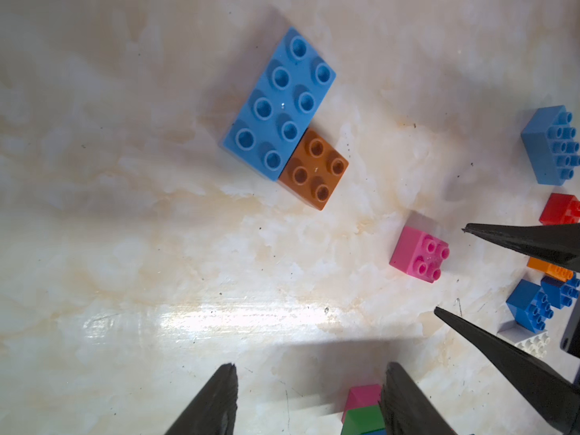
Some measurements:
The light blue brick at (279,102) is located 115 mm from the end effector's fingertips.
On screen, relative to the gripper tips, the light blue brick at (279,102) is higher.
